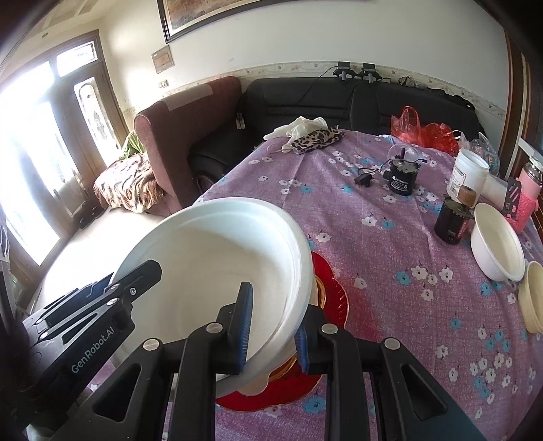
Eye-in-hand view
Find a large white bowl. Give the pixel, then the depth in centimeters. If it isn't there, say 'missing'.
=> x=217, y=257, 17.7 cm
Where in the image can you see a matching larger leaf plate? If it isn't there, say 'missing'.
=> missing
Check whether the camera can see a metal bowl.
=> No.
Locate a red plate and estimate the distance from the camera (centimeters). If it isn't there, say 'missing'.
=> x=333, y=285, 20.5 cm
